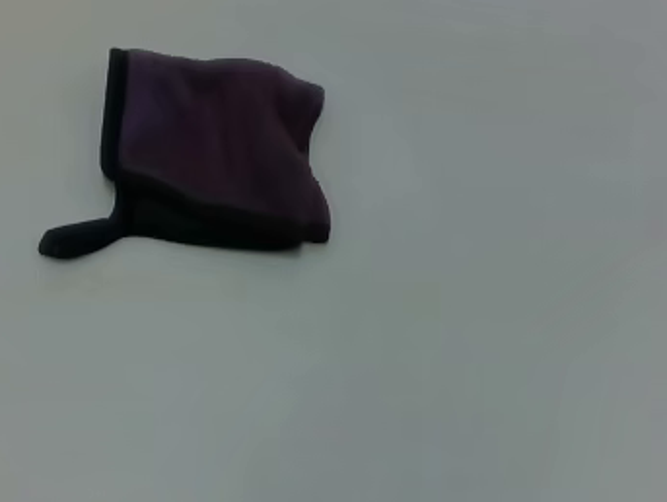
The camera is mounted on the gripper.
Input: Depth estimate for point (498,53), please.
(A) 0.335 m
(B) 0.081 m
(C) 0.683 m
(D) 0.165 m
Output: C
Input: What's the camera's distance to point (444,26)?
(A) 0.183 m
(B) 0.356 m
(C) 1.349 m
(D) 0.693 m
Output: D
Input: Which one is less deep in the scene, point (395,156) or point (18,405)?
(A) point (395,156)
(B) point (18,405)
Output: B
Input: What is the depth value of point (259,357)?
(A) 0.550 m
(B) 0.158 m
(C) 0.295 m
(D) 0.085 m
Output: A
Input: Tell me: point (605,8) or point (625,444), which is nearer the camera?
(A) point (625,444)
(B) point (605,8)
Output: A
Input: How far apart, point to point, are point (444,26) and point (498,53)?
(A) 0.035 m
(B) 0.062 m
Output: A
